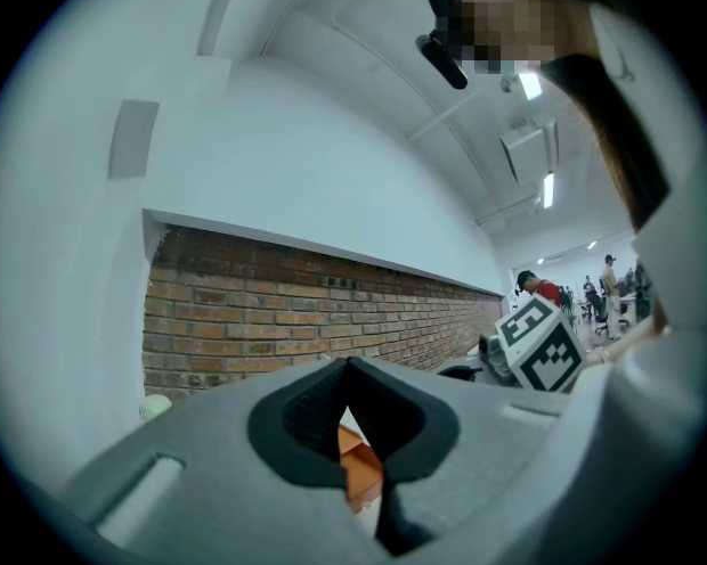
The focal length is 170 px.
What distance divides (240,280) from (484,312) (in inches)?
128.53

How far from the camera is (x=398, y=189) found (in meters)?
1.133

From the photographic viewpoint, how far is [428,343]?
1236mm

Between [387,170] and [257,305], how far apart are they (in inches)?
47.52

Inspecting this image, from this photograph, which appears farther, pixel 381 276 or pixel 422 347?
pixel 422 347

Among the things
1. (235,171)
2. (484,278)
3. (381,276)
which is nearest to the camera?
(235,171)

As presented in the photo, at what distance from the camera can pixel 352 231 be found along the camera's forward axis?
765 mm

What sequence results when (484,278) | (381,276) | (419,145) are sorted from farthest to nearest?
(484,278), (419,145), (381,276)

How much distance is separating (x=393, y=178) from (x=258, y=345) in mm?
1325

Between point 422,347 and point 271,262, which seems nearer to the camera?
point 271,262

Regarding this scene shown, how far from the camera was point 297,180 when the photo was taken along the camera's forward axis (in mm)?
628

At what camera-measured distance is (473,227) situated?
2635 mm

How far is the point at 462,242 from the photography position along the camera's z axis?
6.151 ft

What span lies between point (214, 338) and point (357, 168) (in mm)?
1085

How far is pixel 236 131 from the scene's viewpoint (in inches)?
18.81

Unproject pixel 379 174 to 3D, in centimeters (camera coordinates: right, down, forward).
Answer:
(17.3, -71.4, 102.0)

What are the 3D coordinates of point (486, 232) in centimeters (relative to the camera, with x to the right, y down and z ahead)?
(334.8, -122.4, 363.6)

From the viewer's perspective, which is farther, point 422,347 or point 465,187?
point 465,187

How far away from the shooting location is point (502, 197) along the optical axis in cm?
280.0

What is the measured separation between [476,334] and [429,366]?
1.369m

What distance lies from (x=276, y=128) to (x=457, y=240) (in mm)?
1957

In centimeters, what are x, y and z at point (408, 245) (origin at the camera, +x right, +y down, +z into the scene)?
(34.7, -23.1, 103.9)

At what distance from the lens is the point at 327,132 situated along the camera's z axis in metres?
0.811
